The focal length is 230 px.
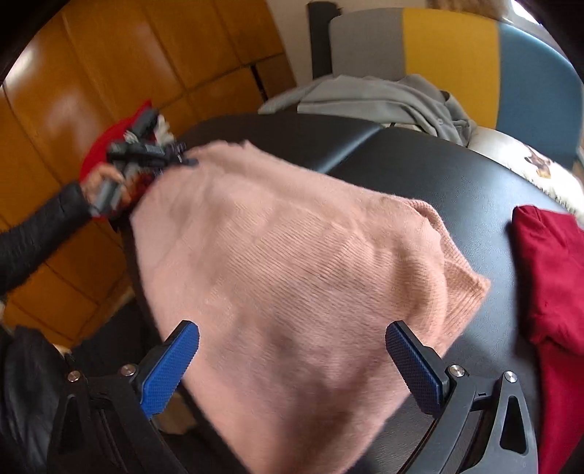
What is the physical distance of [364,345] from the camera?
0.143 metres

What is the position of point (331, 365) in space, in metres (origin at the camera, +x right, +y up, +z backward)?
(0.028, -0.080, -0.145)

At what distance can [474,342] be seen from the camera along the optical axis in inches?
5.45

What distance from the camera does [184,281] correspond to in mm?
233

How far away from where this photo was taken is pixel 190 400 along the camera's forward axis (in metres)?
0.173

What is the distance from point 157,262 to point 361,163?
0.328 m

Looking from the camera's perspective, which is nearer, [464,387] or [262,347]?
[464,387]

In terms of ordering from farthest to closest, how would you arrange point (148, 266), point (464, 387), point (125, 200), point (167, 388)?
1. point (125, 200)
2. point (148, 266)
3. point (167, 388)
4. point (464, 387)

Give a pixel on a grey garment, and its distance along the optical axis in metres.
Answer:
[383,98], 0.560 metres

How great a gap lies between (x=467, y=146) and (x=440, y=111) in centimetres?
14.0

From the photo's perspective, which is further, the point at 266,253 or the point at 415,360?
the point at 266,253

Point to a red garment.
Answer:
[554, 277]

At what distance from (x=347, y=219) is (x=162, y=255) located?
233 millimetres

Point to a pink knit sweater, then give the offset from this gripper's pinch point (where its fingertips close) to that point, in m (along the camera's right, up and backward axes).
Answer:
(292, 262), offset (-0.002, 0.028, -0.064)

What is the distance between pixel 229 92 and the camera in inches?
39.75

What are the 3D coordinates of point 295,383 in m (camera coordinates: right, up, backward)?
(0.002, -0.098, -0.151)

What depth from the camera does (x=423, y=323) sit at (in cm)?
12.4

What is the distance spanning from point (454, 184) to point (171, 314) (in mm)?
393

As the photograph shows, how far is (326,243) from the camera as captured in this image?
0.189 m

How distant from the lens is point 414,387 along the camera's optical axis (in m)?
0.074
